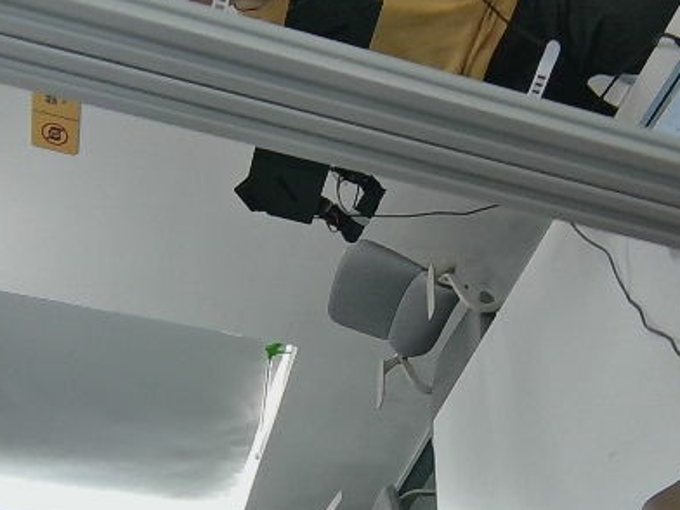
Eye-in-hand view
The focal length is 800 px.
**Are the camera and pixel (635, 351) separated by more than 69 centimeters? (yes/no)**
yes

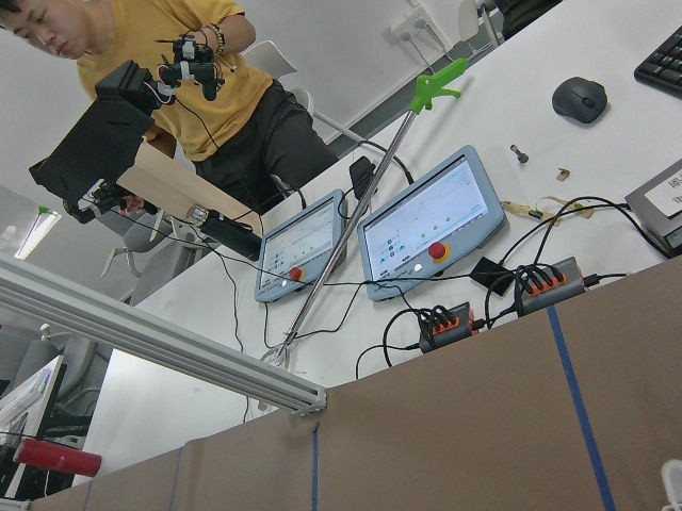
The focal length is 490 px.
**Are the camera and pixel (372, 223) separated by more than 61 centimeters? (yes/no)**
yes

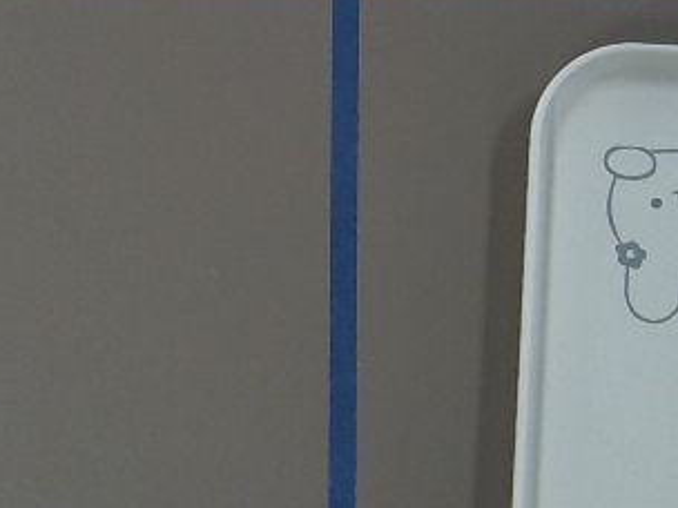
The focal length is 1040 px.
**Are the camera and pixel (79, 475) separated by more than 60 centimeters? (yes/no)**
no

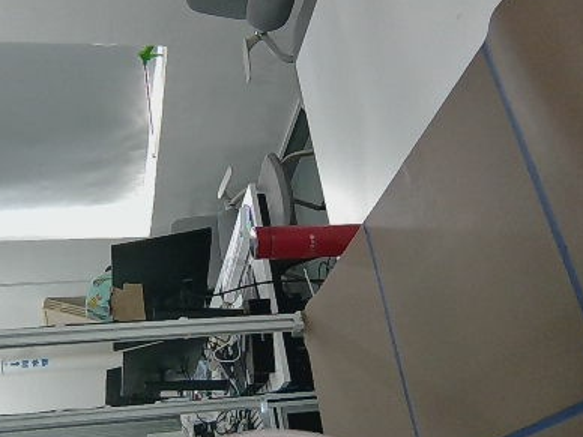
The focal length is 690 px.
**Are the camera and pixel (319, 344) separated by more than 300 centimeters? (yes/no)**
no

